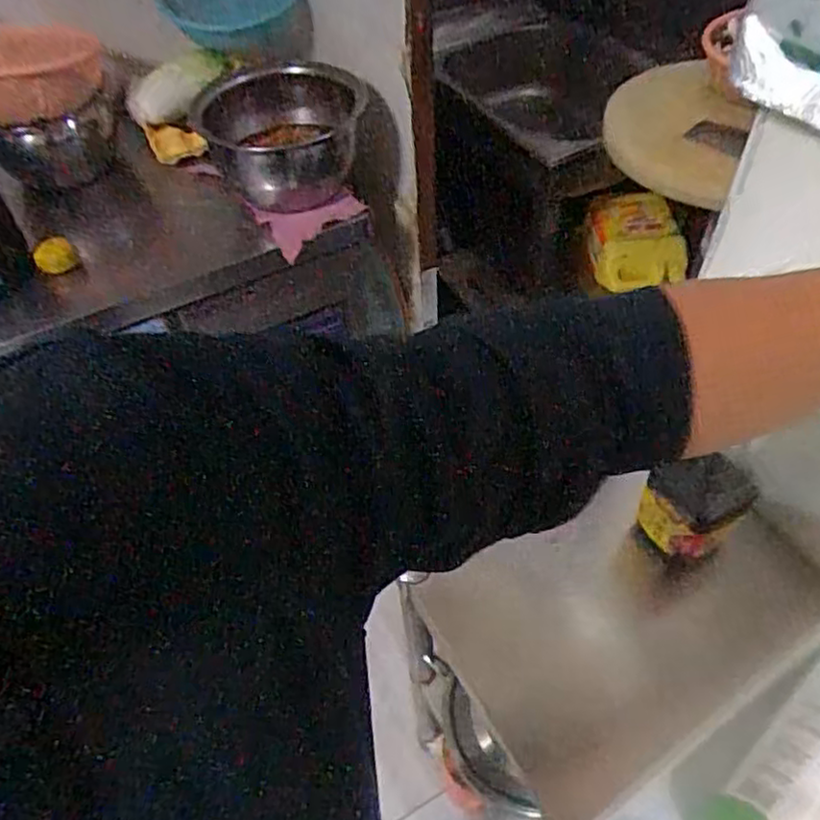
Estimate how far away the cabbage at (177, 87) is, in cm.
103.3
